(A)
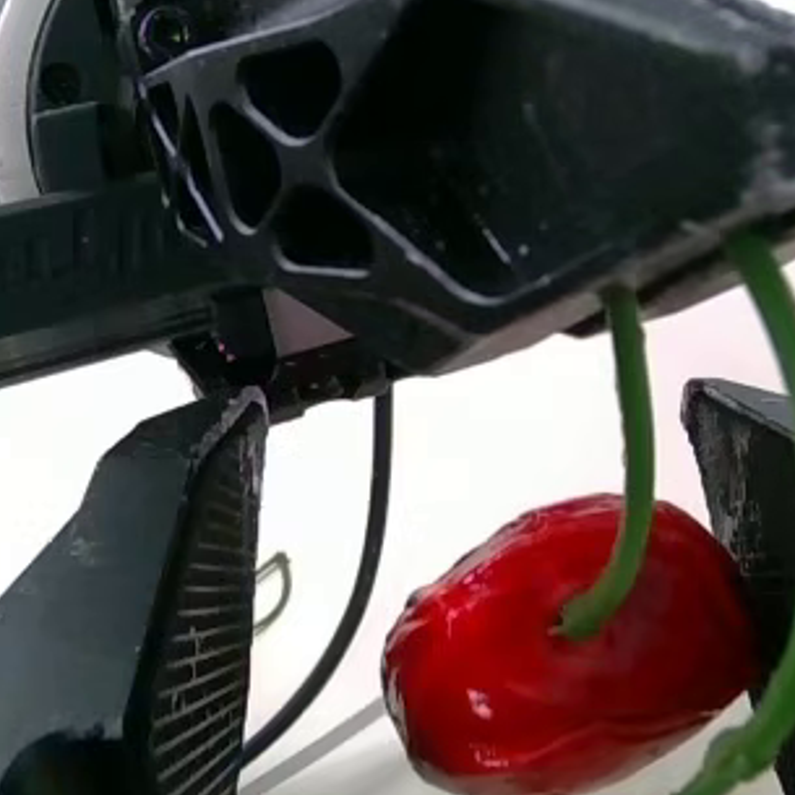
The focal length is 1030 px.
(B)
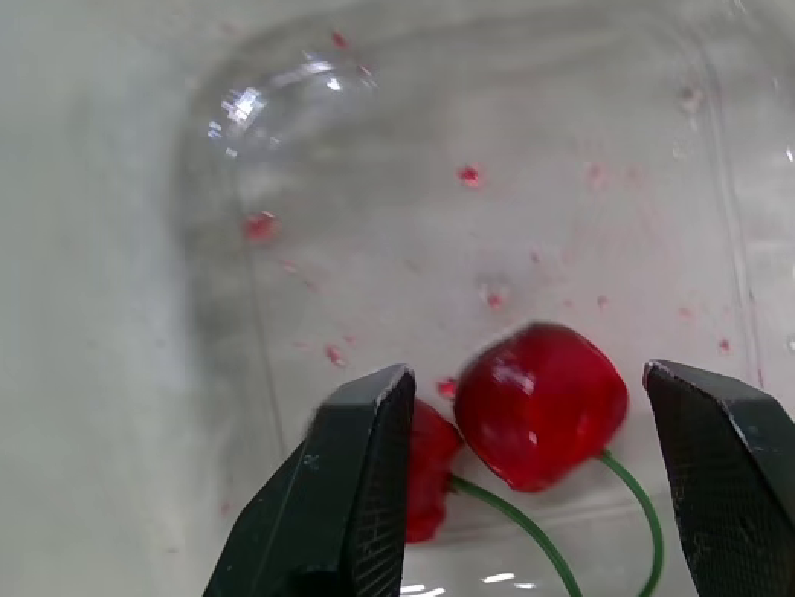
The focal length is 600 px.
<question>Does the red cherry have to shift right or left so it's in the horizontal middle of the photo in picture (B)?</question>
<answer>left</answer>
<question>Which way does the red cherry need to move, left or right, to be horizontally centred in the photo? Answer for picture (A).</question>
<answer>left</answer>
